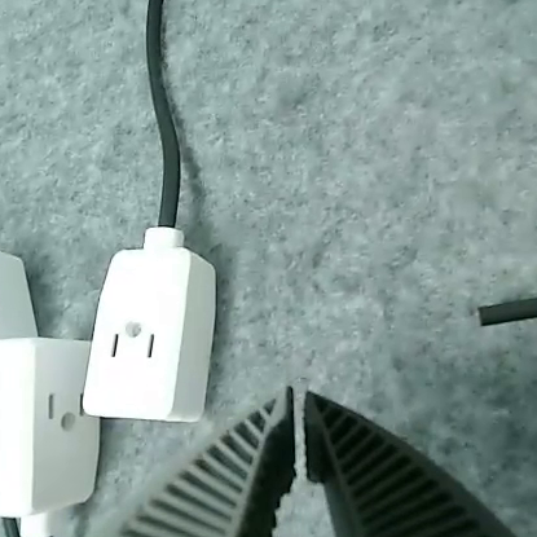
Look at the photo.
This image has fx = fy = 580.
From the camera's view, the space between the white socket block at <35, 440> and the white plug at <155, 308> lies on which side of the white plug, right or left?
Left
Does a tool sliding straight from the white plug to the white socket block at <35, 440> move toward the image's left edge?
Yes
